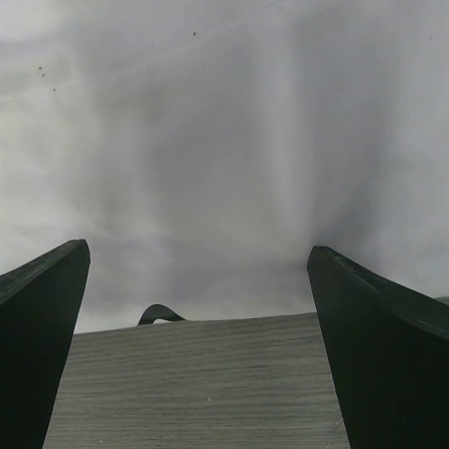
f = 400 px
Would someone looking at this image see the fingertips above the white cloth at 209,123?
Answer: No.
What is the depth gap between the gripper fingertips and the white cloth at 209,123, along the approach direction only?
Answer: The white cloth at 209,123: 0.036 m.
